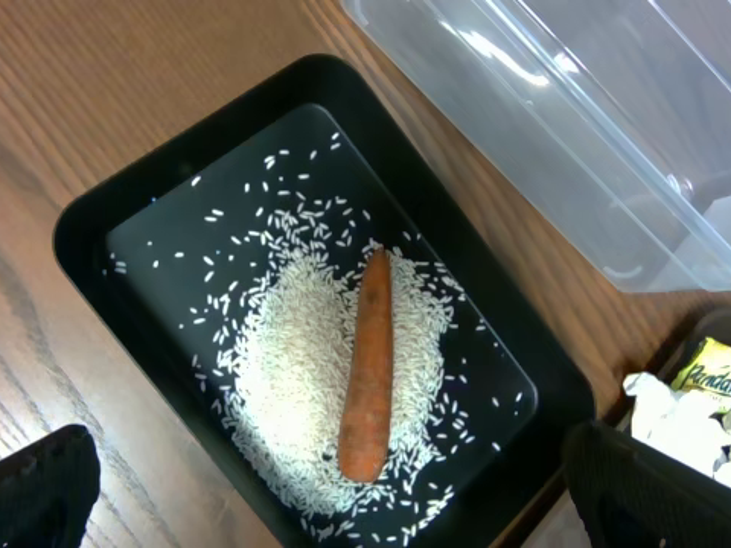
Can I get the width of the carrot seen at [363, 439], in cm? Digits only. 2
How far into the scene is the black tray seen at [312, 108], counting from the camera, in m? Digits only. 0.31
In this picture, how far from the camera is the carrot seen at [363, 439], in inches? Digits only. 10
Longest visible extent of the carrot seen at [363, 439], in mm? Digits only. 127
